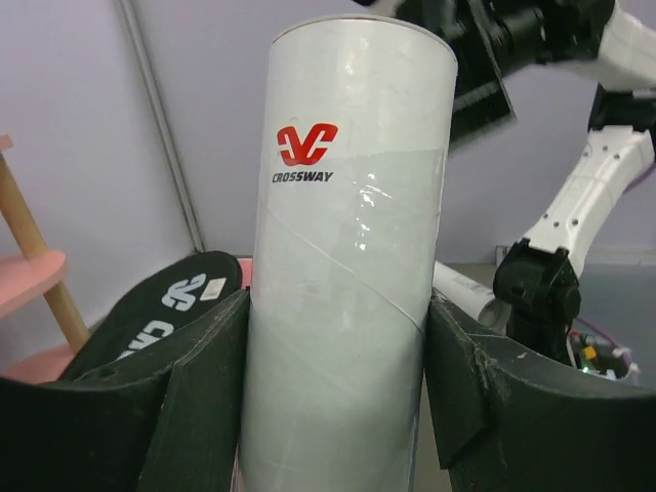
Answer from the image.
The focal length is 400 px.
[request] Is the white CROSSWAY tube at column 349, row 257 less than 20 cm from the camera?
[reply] yes
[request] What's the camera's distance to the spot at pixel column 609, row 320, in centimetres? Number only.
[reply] 56.1
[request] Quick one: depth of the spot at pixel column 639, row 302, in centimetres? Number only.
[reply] 58.5
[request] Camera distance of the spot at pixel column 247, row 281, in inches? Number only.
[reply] 30.6
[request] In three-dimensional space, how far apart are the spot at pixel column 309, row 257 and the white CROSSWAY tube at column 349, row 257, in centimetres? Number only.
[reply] 1.1
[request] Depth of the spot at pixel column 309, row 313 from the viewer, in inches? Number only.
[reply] 4.3
